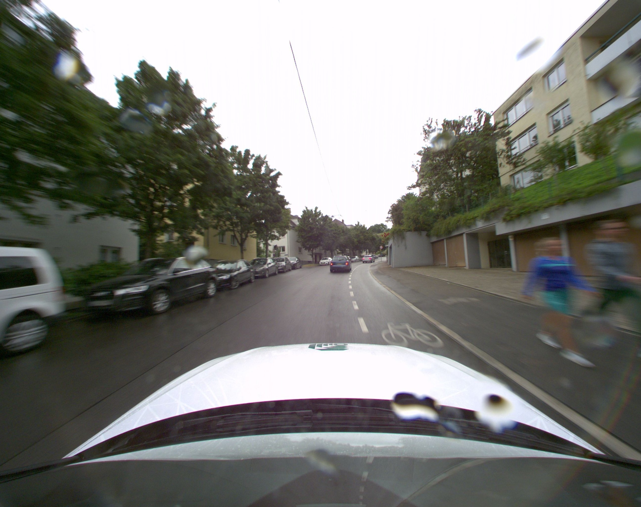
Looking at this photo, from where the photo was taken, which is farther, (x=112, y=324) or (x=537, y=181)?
(x=537, y=181)

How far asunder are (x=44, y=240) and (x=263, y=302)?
9.66 metres

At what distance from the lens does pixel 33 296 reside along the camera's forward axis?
4228 millimetres

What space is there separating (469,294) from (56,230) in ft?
52.7

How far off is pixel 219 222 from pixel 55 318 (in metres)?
15.2

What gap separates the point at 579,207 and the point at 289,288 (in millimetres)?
11721

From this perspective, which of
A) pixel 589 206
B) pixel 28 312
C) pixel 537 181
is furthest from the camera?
pixel 537 181

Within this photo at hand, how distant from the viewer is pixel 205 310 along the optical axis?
6.79 meters

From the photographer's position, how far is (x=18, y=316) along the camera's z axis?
13.4 ft

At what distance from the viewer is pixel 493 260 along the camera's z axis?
54.9 feet

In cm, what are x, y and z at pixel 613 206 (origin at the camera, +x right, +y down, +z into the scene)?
(959, -150, 797)

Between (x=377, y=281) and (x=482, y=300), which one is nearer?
(x=482, y=300)

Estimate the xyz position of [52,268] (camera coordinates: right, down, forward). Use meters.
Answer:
(-5.28, 0.31, 4.64)

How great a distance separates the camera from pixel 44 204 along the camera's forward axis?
9.62 m

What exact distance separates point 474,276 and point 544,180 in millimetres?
7488

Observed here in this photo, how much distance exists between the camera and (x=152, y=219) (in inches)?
403

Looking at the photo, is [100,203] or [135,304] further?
[100,203]

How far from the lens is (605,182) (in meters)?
8.63

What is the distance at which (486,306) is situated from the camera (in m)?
6.04

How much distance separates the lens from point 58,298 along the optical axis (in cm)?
466

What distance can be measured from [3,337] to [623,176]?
52.7 ft

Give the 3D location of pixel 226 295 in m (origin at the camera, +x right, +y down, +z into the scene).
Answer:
(-3.93, 1.72, 9.62)

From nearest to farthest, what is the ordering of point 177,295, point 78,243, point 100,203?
1. point 177,295
2. point 100,203
3. point 78,243
